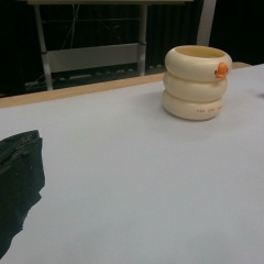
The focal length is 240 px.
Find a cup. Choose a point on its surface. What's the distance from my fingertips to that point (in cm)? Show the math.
Where the fingertips would meet: pixel (157, 148), depth ~ 11.4 cm
Cup: pixel (198, 83), depth ~ 35.0 cm
Ahead = object depth - fingertip depth = 35.0 - 11.4 = 23.6 cm
Right of the fingertips ~ 8.0 cm
Down from the fingertips ~ -8.0 cm
Total distance = sqrt(ahead**2 + right**2 + down**2) = sqrt(23.6**2 + 8.0**2 + (-8.0)**2) = 26.2 cm
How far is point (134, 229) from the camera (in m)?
0.212
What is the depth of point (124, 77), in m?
2.244
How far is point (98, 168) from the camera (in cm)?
27.9
